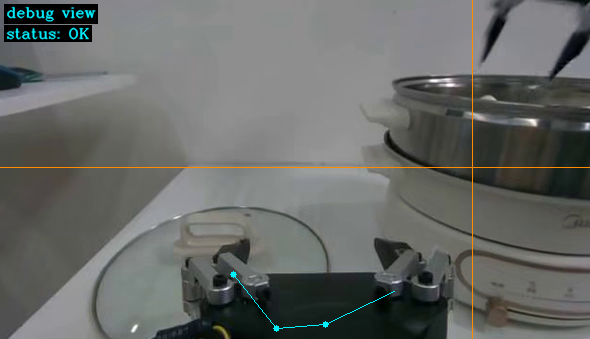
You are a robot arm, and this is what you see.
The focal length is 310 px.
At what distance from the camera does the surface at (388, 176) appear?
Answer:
36.3 centimetres
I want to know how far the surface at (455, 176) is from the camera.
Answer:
28.8 centimetres
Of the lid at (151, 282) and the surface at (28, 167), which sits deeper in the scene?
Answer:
the surface at (28, 167)
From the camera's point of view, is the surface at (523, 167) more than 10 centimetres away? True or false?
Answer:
true
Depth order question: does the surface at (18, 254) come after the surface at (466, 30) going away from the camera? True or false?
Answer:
true
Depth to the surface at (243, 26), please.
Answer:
62.9 centimetres
